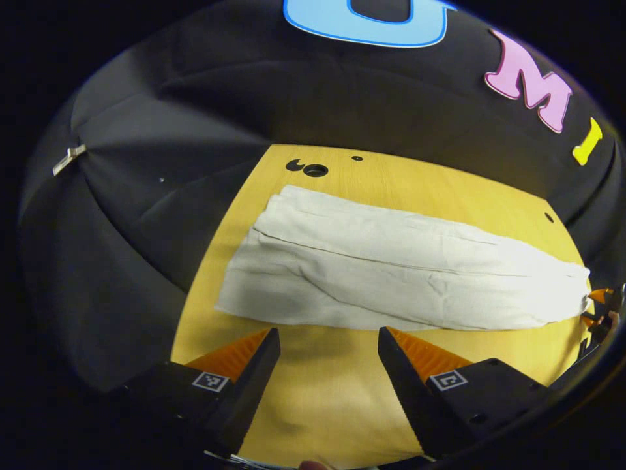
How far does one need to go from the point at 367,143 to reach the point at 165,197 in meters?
0.583

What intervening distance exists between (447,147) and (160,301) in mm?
850

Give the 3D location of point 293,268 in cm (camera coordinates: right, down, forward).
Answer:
(-2.7, 5.1, 27.5)

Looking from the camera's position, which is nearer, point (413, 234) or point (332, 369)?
point (332, 369)

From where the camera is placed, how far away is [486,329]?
7.68 inches

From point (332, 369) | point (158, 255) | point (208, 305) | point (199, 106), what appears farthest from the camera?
point (158, 255)

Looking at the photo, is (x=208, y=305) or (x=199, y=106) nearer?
(x=208, y=305)

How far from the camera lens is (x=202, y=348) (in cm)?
19.0

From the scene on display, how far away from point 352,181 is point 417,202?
0.499 feet

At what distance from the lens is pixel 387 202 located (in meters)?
0.394

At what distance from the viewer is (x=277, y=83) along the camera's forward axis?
0.322m

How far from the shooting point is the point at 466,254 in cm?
28.8

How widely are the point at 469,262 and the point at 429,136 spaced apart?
0.364 meters

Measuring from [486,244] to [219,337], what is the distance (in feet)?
1.552

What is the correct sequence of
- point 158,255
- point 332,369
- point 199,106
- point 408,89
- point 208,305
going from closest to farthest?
point 332,369, point 208,305, point 408,89, point 199,106, point 158,255

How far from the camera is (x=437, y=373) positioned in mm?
66

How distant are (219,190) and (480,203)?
72.1 centimetres

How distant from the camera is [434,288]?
249 millimetres

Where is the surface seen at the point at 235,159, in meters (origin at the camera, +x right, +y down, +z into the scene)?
(-0.233, -0.251, 0.550)

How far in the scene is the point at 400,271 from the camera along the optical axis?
273mm

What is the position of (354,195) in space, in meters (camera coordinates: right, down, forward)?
(0.082, -0.090, 0.402)

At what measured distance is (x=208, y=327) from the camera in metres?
0.211

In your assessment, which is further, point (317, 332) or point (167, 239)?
point (167, 239)
